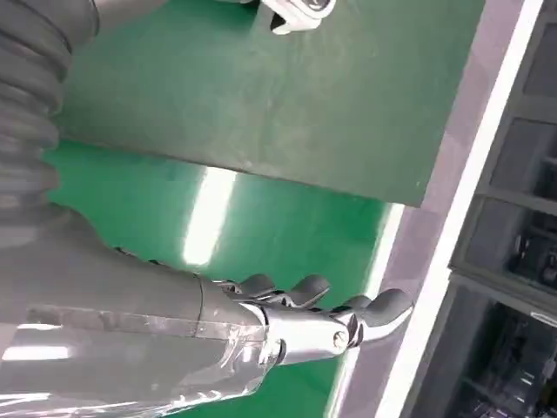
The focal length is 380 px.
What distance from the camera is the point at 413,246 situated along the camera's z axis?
7.210ft

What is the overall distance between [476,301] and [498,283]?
0.232 m

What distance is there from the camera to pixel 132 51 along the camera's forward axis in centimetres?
27.0

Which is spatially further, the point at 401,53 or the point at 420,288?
the point at 420,288

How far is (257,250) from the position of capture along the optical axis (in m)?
0.490

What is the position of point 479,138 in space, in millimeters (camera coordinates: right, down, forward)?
(1299, -455, 2324)

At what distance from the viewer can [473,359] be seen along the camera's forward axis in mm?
2503

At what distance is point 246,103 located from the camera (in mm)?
345

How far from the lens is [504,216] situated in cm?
238.8

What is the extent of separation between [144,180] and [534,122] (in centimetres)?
268.1

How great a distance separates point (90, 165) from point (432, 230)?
90.33 inches

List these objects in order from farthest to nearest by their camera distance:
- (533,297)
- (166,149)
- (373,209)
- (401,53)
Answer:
(533,297)
(373,209)
(401,53)
(166,149)

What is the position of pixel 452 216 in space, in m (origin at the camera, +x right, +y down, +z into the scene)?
(1.146, 0.049, 2.388)

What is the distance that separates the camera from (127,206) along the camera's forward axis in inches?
14.19

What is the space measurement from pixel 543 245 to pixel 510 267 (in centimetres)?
25.7

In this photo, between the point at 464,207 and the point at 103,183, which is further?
the point at 464,207

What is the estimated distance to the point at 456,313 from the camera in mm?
2476

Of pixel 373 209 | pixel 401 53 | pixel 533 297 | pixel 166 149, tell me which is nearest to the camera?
pixel 166 149

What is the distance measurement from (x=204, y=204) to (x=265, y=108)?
0.409ft

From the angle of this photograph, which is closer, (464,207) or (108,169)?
(108,169)

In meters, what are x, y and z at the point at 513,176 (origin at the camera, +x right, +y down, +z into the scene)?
(1.563, -0.219, 2.369)

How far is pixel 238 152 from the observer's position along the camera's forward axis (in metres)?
0.355

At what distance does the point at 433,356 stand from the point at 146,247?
8.633ft
